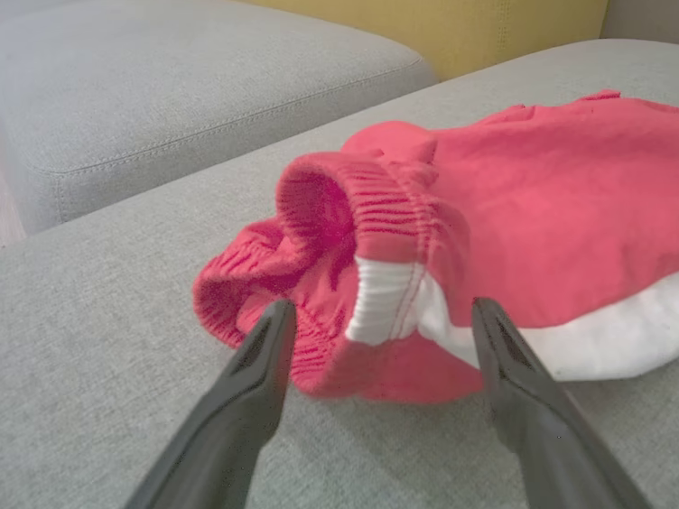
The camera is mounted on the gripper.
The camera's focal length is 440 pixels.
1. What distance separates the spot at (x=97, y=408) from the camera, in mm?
162
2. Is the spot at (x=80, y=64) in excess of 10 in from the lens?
Yes
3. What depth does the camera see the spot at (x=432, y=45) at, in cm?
72.2
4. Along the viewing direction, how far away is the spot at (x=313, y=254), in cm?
14.4
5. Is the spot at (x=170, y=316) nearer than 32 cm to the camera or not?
Yes
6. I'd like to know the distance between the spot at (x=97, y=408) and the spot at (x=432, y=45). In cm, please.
72.6
